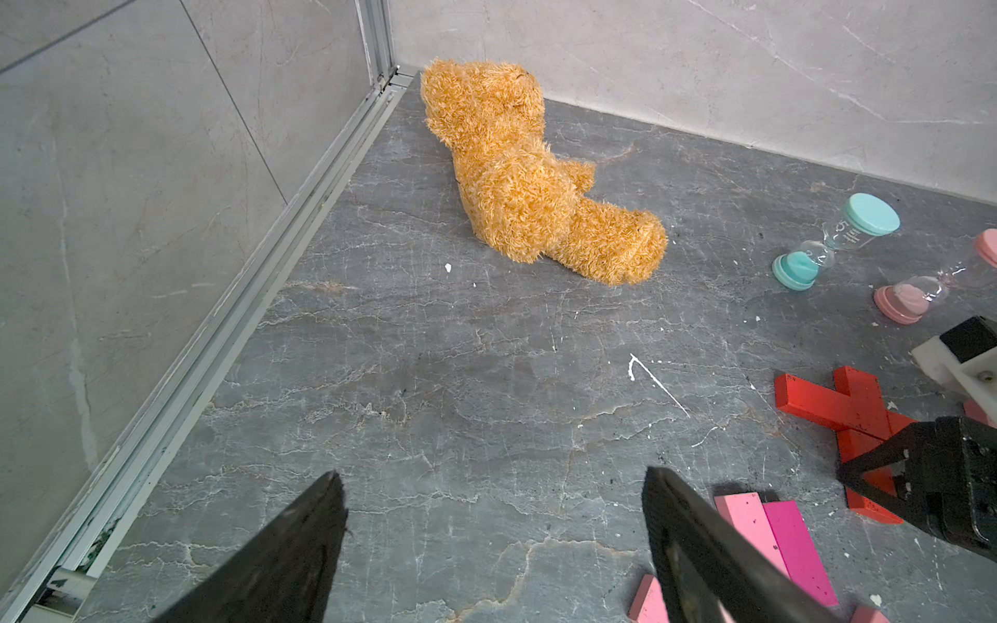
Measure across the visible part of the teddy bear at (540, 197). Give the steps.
Physical size ≈ 23.9 cm
Endpoints: (427, 67), (616, 284)
Size in the image = √((616 - 427)² + (284 - 67)²) = 288 px
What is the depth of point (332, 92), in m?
0.471
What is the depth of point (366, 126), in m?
0.498
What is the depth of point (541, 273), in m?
0.366
